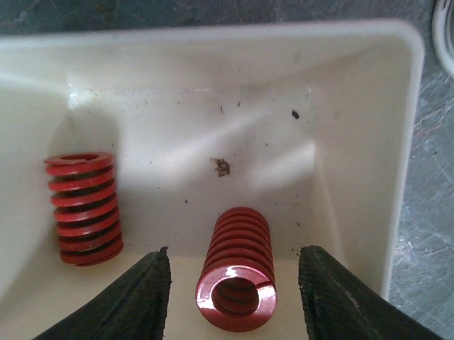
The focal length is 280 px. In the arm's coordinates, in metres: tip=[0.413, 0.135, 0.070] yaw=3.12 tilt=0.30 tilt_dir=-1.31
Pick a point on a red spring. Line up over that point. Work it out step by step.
Red spring: pixel (235, 290)
Spot straight below the gripper: (223, 265)
Gap right in the image ≈ 0.003 m
Gap up in the image ≈ -0.014 m
Image right, in the arm's axes = (cos(yaw), sin(yaw)) = (cos(3.12), sin(3.12)) = (-1.000, 0.022)
Image up, in the arm's axes = (-sin(yaw), cos(yaw)) = (-0.022, -1.000)
Move = gap right * image right + gap up * image up = 0.003 * (-1.000, 0.022) + (-0.014) * (-0.022, -1.000) = (-0.003, 0.014) m
Goal = tip + move = (0.413, 0.135) + (-0.003, 0.014) = (0.410, 0.149) m
Distance to move = sqrt((-0.003)^2 + 0.014^2) = 0.014 m
Lined up already (within 0.02 m)? 0.014 < 0.02, so yes
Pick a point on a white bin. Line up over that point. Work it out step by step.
White bin: pixel (139, 95)
Spot straight below the gripper: (223, 265)
Gap right in the image ≈ -0.046 m
Gap up in the image ≈ 0.063 m
Image right, in the arm's axes = (cos(yaw), sin(yaw)) = (cos(3.12), sin(3.12)) = (-1.000, 0.022)
Image up, in the arm's axes = (-sin(yaw), cos(yaw)) = (-0.022, -1.000)
Move = gap right * image right + gap up * image up = -0.046 * (-1.000, 0.022) + 0.063 * (-0.022, -1.000) = (0.045, -0.064) m
Goal = tip + move = (0.413, 0.135) + (0.045, -0.064) = (0.458, 0.071) m
Distance to move = sqrt(0.045^2 + (-0.064)^2) = 0.078 m
Lined up already (within 0.02 m)? 0.078 >= 0.02, so no
